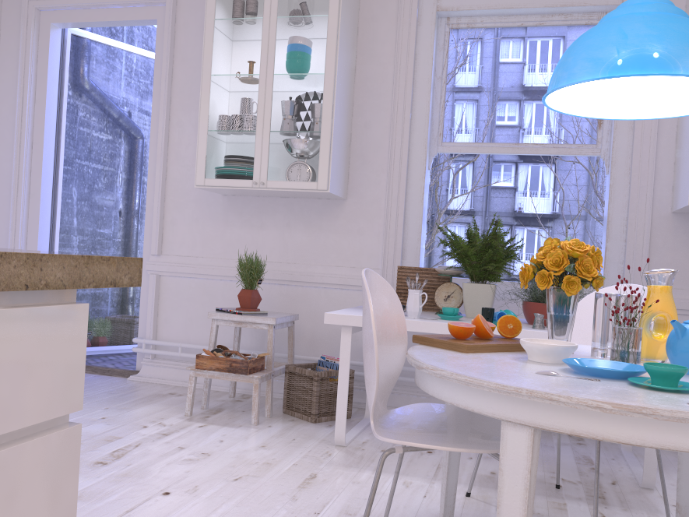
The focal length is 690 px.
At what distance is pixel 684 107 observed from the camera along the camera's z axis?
231 centimetres

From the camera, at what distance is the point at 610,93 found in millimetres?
2412

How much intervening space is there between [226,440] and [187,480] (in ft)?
1.95

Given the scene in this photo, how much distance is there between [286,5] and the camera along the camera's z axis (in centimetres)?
389

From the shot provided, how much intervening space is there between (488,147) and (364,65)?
889mm

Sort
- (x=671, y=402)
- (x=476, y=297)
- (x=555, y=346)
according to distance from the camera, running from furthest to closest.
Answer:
(x=476, y=297) > (x=555, y=346) > (x=671, y=402)

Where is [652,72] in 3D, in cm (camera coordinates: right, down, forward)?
(83, -50, 190)

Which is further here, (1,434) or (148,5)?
(148,5)

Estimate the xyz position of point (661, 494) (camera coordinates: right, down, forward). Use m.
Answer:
(1.28, 0.96, 2.80)

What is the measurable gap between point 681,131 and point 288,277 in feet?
7.60

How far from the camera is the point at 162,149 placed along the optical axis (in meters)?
4.48

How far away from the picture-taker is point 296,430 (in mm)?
3445

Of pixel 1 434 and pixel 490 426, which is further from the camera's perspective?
pixel 490 426

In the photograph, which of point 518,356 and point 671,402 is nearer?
point 671,402

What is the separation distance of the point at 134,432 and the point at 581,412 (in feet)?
7.89

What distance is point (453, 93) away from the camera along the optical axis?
4193mm

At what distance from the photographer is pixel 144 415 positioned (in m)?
3.53

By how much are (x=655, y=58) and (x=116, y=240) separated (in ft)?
14.4

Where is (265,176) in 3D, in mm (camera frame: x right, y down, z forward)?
(-449, -464, 3902)

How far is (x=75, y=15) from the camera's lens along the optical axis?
475cm

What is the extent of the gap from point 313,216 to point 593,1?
1990 millimetres

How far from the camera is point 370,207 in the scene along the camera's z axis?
13.6 feet

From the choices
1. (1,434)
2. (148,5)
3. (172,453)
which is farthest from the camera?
(148,5)
